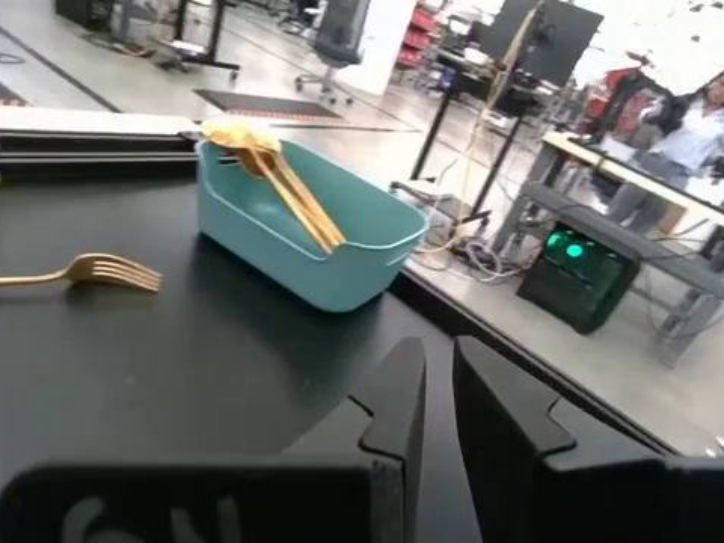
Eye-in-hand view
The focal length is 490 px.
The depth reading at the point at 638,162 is 9 ft.
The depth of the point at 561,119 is 9 ft.
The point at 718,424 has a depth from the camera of 7 ft.
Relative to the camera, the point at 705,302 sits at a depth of 9 ft.
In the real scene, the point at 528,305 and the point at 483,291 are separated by 1 ft, point to point.
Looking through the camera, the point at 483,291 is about 9 ft away.
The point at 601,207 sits 9 ft from the camera.
